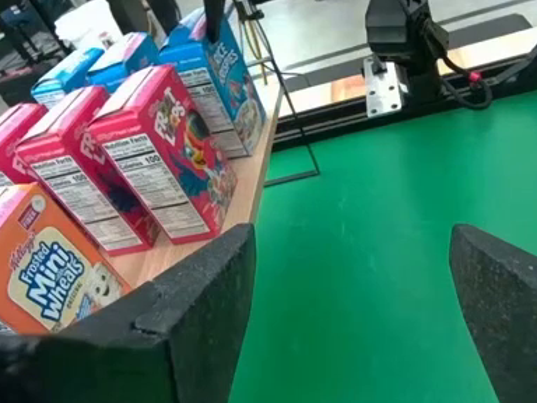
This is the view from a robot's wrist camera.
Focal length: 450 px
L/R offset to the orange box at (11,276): Left by 16.7 cm
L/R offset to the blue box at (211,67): Left by 9.7 cm
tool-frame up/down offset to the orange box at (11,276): Down by 7.9 cm
